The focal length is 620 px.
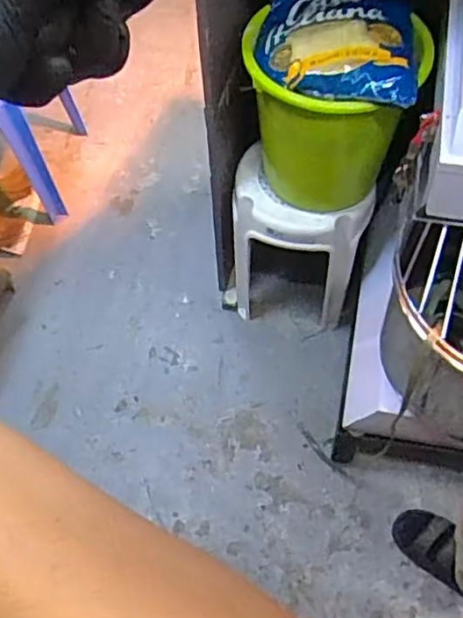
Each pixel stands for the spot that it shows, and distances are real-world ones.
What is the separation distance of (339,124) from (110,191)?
0.945 m

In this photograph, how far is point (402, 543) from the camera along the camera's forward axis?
54.30 inches

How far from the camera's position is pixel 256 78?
1.081m

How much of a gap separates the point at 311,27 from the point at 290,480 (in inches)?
38.40

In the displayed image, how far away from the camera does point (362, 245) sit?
1459 mm

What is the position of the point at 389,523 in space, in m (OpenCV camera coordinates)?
(0.358, 0.485, 1.406)

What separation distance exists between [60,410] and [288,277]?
0.705 m

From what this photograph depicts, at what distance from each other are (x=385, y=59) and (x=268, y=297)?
0.807 meters

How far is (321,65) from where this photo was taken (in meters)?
1.042

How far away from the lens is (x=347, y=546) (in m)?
1.387

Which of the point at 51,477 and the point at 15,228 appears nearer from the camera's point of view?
the point at 51,477

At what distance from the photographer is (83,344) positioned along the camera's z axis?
1.672m

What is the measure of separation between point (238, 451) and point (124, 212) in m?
0.840

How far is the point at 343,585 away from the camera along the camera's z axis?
1.341 m

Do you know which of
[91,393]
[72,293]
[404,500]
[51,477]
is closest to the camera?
[51,477]

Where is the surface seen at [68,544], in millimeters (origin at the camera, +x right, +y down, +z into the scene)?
(-58, 83, 219)

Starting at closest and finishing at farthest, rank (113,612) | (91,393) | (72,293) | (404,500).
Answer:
(113,612)
(404,500)
(91,393)
(72,293)

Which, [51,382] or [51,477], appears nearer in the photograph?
[51,477]

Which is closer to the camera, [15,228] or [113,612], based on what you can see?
[113,612]

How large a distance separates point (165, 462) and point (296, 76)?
36.46 inches

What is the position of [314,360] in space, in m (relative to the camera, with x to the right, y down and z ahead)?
(0.218, 0.135, 1.642)

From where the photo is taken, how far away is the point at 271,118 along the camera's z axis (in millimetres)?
1155

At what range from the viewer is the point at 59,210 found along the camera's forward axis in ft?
6.421
